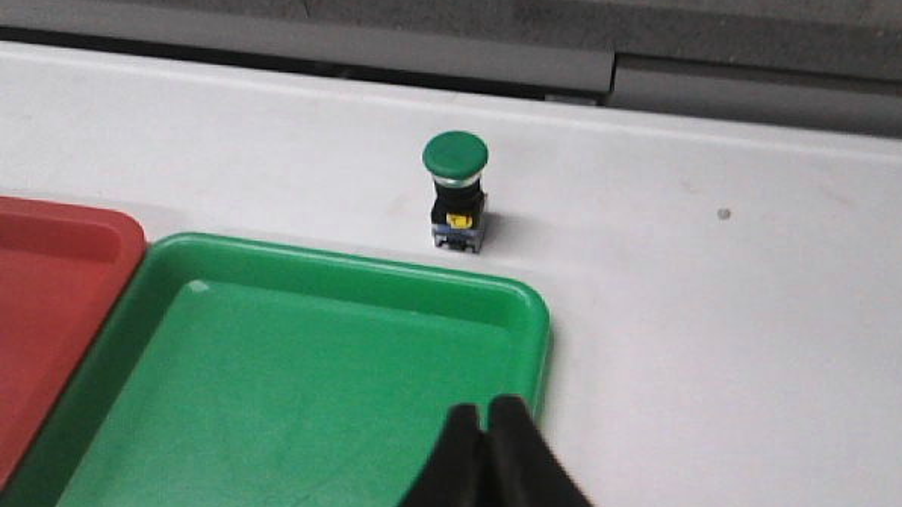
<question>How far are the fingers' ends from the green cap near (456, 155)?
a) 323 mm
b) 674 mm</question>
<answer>a</answer>
